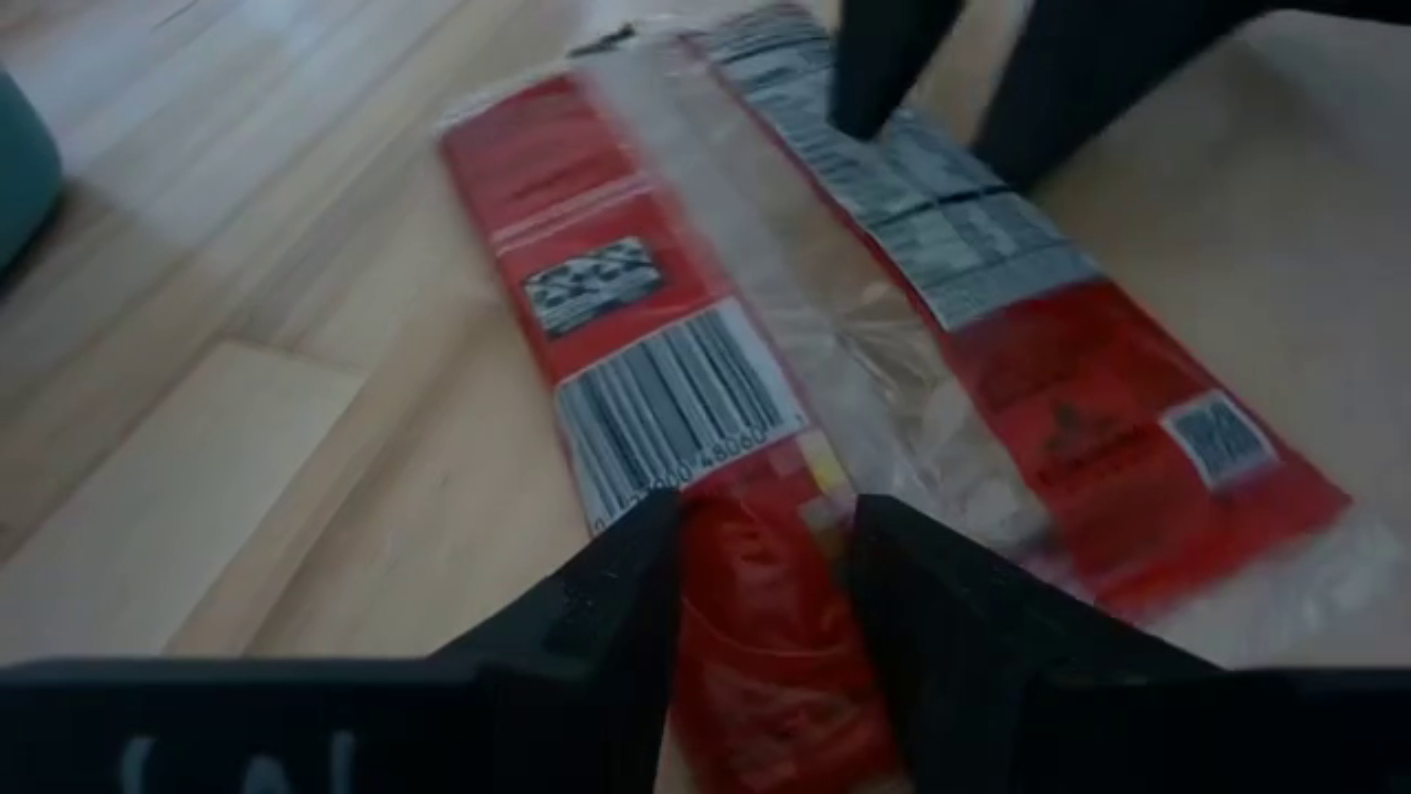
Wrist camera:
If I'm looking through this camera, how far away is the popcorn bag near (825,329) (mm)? 116 millimeters
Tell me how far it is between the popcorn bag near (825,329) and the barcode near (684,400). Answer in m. 0.026 meters
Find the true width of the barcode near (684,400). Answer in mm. 35 millimeters
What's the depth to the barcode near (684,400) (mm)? 112 millimeters
